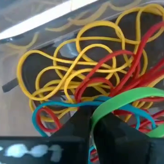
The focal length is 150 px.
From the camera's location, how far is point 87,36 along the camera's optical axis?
0.352 ft

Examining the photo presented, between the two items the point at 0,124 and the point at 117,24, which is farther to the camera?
the point at 0,124

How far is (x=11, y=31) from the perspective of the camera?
4.15 inches

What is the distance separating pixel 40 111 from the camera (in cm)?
12.0

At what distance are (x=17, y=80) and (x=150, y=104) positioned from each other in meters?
0.11

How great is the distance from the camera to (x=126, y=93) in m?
0.09

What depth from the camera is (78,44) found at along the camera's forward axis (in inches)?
4.19

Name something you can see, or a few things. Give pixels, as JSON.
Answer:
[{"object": "green band", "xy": [146, 105]}]

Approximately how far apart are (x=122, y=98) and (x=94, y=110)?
18 mm

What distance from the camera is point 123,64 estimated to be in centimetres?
11.0

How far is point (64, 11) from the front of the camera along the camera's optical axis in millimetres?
99

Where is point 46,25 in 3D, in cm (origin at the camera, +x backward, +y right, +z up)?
(-10.3, -2.5, 4.0)

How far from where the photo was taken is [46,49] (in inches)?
4.39

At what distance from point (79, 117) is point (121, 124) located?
22 mm

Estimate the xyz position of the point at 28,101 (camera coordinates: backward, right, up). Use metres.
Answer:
(-0.124, -0.045, -0.016)

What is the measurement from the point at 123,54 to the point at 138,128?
0.06 metres

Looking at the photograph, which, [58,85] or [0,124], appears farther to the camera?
[0,124]
